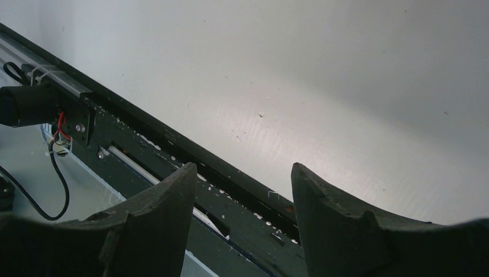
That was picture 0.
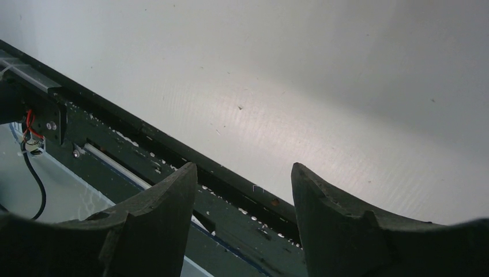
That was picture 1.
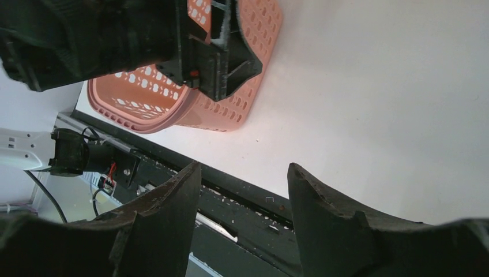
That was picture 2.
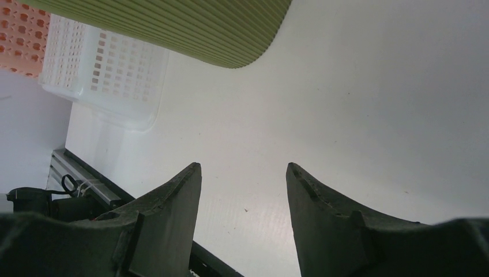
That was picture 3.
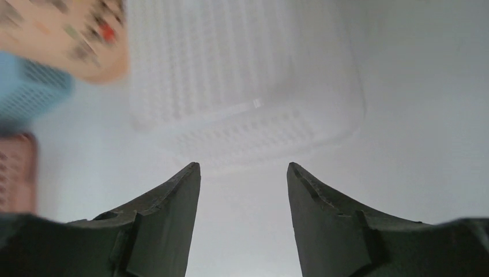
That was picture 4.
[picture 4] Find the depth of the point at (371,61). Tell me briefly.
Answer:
About 26.3 cm from the camera.
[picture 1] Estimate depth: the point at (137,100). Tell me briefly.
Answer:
Roughly 29.9 cm.
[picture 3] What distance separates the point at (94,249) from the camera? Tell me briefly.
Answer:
Maybe 4.8 cm.
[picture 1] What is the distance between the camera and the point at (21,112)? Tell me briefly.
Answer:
Depth: 37.4 cm.
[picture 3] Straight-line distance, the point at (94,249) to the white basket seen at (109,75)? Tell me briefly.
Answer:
About 36.7 cm apart.
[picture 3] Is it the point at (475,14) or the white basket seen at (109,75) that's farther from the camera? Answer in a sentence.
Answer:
The white basket seen at (109,75) is further.
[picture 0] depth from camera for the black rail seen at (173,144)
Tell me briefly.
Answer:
33.4 cm.
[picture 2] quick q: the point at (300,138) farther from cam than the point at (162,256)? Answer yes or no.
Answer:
Yes.
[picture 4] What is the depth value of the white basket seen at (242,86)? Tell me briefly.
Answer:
21.2 cm from the camera.
